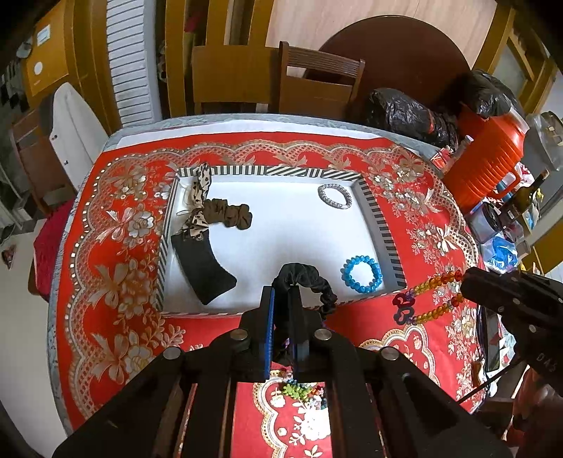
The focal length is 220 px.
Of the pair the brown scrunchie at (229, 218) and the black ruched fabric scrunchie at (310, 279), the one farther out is the brown scrunchie.
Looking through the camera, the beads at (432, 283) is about 0.136 m away.
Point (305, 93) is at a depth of 0.756 m.
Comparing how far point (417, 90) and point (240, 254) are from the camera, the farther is point (417, 90).
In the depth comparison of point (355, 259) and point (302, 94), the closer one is point (355, 259).
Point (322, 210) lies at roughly 0.358 m from the camera.
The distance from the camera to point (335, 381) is 0.056 m.
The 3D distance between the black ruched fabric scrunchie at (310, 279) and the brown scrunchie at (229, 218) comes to 0.204 m.
